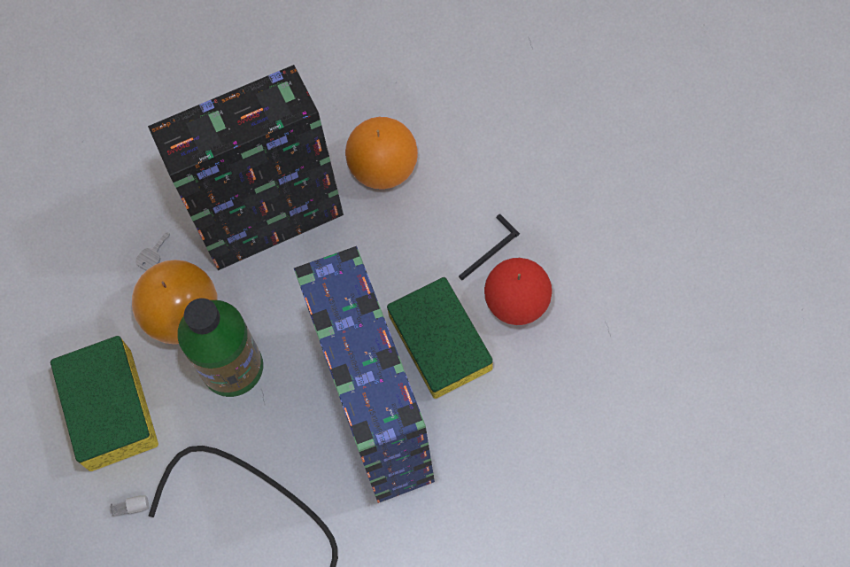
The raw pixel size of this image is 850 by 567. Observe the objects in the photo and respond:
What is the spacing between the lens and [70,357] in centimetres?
115.8

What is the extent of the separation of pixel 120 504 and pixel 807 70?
855mm

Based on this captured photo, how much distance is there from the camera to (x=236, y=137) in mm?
1053

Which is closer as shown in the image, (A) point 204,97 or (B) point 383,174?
(B) point 383,174

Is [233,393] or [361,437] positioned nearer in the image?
[361,437]

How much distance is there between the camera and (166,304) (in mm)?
1138

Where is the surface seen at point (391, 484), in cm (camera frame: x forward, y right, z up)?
(108.2, -3.0, -18.4)

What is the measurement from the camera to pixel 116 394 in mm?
1140

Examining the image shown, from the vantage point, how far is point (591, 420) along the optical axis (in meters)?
1.150

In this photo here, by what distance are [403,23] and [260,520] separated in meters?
0.581

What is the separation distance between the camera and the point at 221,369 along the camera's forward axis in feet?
3.621

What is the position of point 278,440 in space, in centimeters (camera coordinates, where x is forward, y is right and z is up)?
(115.7, -14.4, -15.4)

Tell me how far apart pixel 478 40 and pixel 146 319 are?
0.489m

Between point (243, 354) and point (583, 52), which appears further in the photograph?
point (583, 52)

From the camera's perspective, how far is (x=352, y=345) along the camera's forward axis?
98.7 centimetres

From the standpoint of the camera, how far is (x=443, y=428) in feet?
3.786

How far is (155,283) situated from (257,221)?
118mm
